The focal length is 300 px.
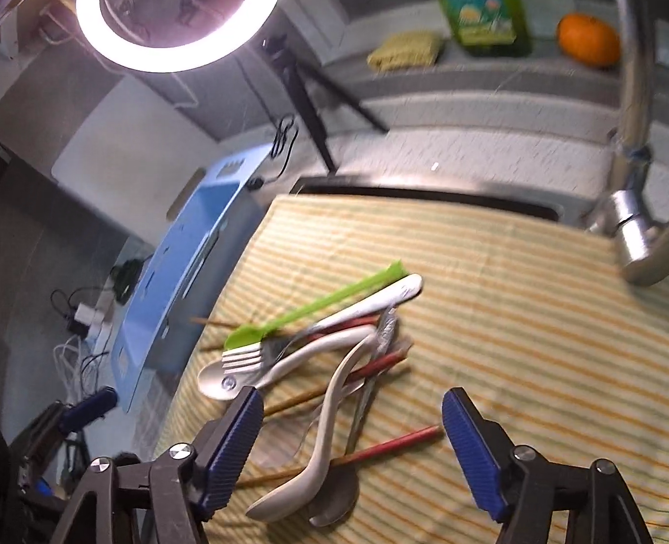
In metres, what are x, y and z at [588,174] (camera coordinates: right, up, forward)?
(0.254, 0.112, 0.219)

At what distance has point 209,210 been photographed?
486 millimetres

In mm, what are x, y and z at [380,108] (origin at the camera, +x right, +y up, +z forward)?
(60, 229, 377)

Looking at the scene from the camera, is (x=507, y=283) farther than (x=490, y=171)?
No

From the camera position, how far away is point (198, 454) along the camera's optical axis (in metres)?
0.071

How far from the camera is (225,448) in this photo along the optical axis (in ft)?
0.252

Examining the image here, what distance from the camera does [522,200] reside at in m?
0.245

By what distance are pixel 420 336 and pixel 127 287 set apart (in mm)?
758

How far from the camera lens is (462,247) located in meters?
0.216

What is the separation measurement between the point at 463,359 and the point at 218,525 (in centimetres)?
26.5

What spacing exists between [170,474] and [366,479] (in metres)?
0.151

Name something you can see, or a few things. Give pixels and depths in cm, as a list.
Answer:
- fork (242, 358): 25.9 cm
- metal spoon (335, 505): 16.2 cm

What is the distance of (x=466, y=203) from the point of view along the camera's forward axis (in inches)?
10.86

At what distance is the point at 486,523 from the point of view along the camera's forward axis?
11.3cm

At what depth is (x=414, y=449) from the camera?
161 millimetres

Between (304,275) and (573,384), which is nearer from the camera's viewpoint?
(573,384)

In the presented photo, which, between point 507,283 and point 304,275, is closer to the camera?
point 507,283

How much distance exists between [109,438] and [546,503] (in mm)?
736
